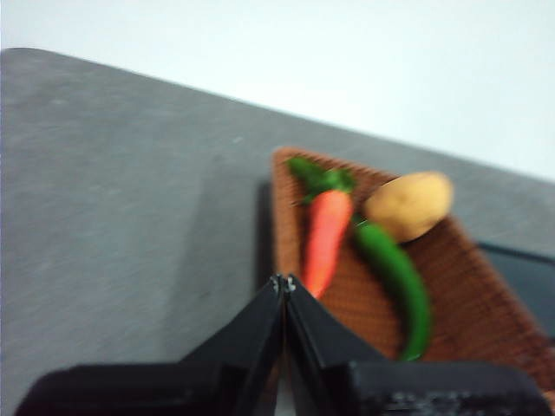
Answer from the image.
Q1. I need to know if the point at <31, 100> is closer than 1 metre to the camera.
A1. Yes

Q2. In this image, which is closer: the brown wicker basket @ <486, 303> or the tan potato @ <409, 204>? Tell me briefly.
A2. Looks like the brown wicker basket.

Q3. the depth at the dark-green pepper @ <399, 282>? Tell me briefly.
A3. It's 0.342 metres away.

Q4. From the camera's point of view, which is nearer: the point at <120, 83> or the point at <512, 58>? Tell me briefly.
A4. Pretty sure it's the point at <120, 83>.

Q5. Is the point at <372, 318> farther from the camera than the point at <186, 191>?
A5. No

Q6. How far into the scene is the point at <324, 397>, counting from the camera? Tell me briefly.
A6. That's 0.072 metres.

